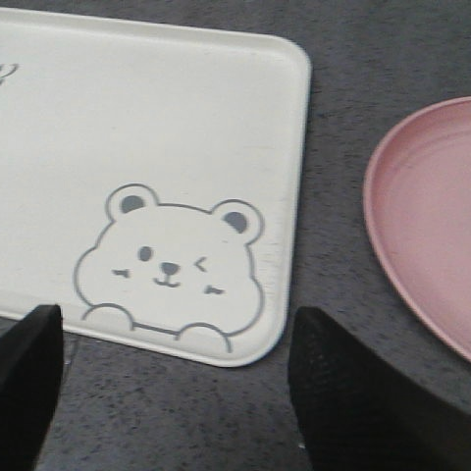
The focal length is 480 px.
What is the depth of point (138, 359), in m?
0.27
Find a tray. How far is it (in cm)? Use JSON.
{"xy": [98, 167], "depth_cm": 34.2}
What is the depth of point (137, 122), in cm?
36.2
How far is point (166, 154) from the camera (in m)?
0.34
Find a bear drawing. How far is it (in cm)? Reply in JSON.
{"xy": [173, 265], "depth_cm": 29.9}
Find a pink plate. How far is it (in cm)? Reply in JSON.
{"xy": [430, 174], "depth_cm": 31.8}
